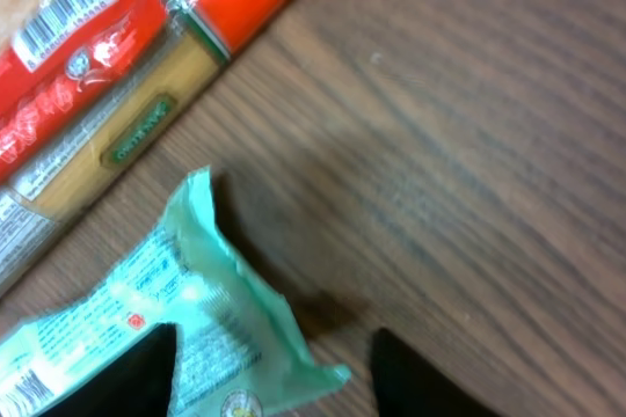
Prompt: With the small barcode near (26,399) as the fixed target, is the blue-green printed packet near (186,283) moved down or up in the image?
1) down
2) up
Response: 1

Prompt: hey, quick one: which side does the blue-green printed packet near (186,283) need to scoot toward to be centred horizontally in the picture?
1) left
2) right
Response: 2

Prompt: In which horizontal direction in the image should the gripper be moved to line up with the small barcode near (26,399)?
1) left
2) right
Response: 1

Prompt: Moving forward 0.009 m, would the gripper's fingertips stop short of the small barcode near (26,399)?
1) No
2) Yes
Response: 2

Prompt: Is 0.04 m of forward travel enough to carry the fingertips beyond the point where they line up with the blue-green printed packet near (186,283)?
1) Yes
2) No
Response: 1

